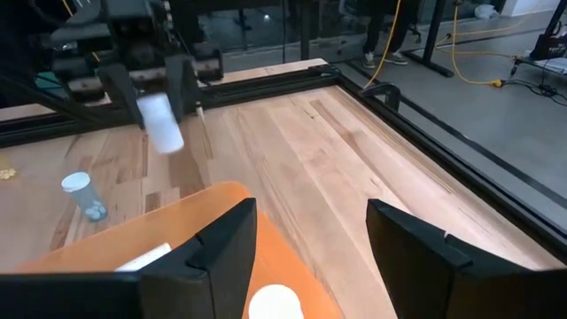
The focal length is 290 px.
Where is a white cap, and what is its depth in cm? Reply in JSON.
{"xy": [162, 128], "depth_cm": 30.8}
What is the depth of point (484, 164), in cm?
187.9
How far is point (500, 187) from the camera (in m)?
0.353
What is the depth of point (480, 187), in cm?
36.3
